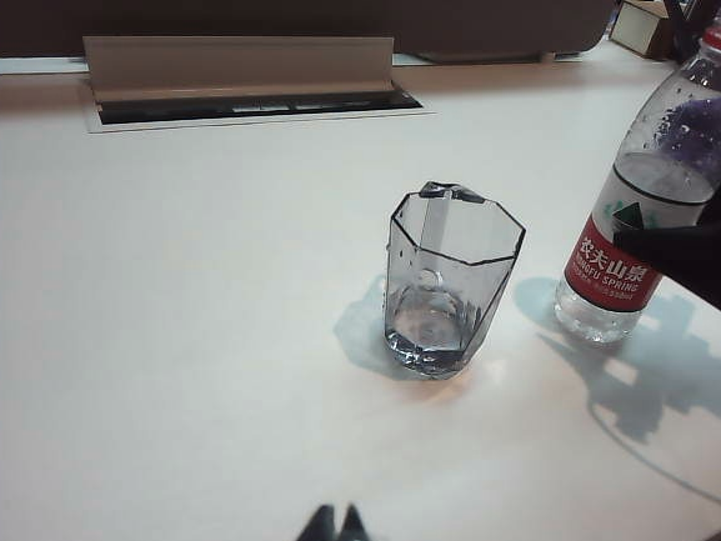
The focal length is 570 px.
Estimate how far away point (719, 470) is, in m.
0.358
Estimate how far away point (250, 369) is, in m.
0.364
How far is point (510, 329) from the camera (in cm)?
43.0
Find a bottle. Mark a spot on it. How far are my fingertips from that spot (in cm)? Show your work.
Where the fingertips would meet: at (337, 528), depth ≈ 9.5 cm
Bottle: at (680, 143), depth ≈ 33.1 cm
Forward = object depth − fingertip depth = 33.1 − 9.5 = 23.6 cm
Right of the fingertips ≈ 17.6 cm
Down from the fingertips ≈ -13.0 cm
Distance = √(forward² + right² + down²) = √(23.6² + 17.6² + (-13.0)²) = 32.2 cm
